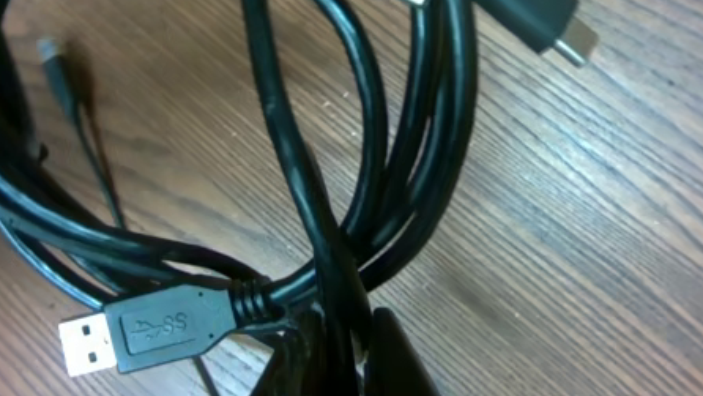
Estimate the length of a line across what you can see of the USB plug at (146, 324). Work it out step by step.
True span ≈ 1.5 cm
Endpoints: (140, 297), (156, 365)
Span in pixels = √((156 − 140)² + (365 − 297)²) = 70 px
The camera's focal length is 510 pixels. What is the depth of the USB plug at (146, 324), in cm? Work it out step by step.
Depth = focal length × true span / span in pixels = 510 × 1.5 / 70 = 10.9 cm
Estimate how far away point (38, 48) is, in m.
0.293
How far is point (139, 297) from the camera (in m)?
0.110
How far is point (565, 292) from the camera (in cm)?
22.6
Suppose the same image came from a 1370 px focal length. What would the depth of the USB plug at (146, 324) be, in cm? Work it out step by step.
Depth = focal length × true span / span in pixels = 1370 × 1.5 / 70 = 29.4 cm
